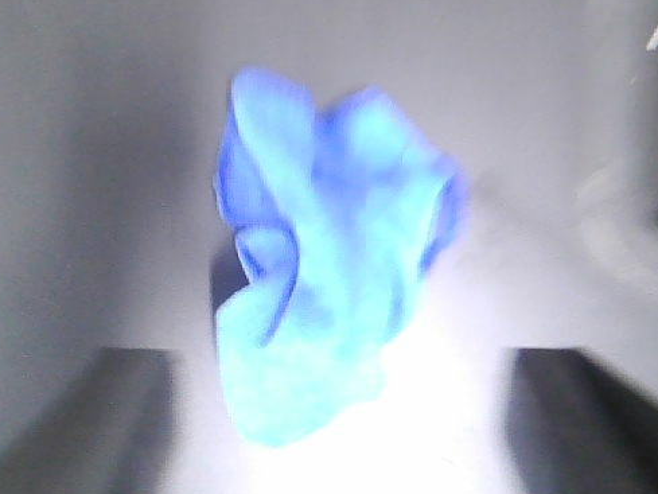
- Depth of the blue cloth at (324, 256) from the viewer? Tell me briefly.
- Maybe 10.9 inches.
- i need the depth for the spot at pixel (226, 337)
Answer in a sentence.
- I'd say 10.4 inches.
- I want to know how far the spot at pixel (460, 88) is from the camera. Tell me briefly.
- Approximately 11.8 inches.
